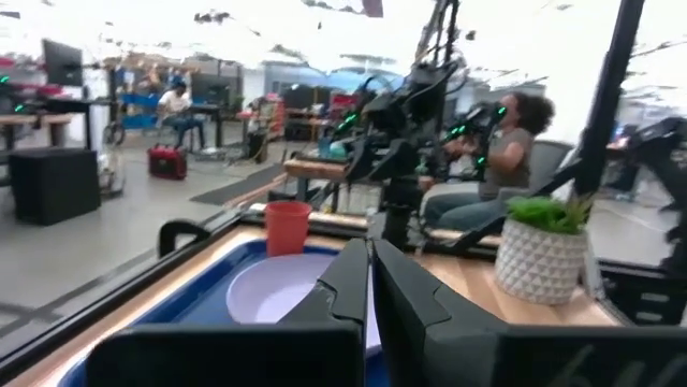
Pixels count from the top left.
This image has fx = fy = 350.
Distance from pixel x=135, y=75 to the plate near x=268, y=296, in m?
5.84 m

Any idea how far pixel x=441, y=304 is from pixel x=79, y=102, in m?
4.36 m

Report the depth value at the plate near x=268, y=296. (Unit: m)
0.50 m

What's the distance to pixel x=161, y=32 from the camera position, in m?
5.15 m

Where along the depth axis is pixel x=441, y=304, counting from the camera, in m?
0.07 m

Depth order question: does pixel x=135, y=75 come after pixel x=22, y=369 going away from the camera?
Yep

